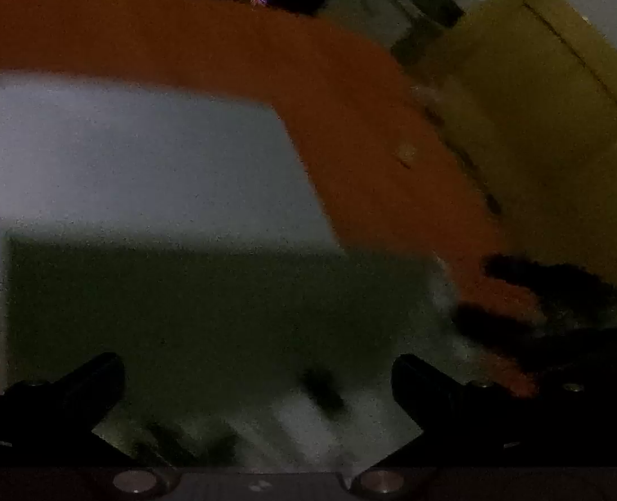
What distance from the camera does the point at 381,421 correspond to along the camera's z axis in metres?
0.36

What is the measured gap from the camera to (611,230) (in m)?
0.73

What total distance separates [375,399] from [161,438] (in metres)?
0.20

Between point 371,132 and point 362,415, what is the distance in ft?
1.41

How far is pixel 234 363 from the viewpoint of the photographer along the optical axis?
31.8 cm

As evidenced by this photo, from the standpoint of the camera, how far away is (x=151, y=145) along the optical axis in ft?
1.24

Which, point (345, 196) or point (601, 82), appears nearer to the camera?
point (345, 196)

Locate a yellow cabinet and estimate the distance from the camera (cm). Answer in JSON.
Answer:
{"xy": [572, 120], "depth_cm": 77.3}

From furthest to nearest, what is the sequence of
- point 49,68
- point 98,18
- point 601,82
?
point 601,82, point 98,18, point 49,68

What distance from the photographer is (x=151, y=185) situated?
353mm

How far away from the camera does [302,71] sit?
630mm

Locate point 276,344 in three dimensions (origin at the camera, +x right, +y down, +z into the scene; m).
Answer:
(-0.026, 0.077, 0.338)

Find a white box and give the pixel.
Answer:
[207, 307]

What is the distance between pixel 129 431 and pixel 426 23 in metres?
1.13

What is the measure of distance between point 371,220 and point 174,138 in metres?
0.25

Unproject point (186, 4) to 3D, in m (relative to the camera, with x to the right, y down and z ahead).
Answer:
(-0.193, -0.416, 0.595)

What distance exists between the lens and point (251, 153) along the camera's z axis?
43.7cm

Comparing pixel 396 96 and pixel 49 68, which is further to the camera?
pixel 396 96

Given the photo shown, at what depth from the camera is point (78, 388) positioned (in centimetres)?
8.9
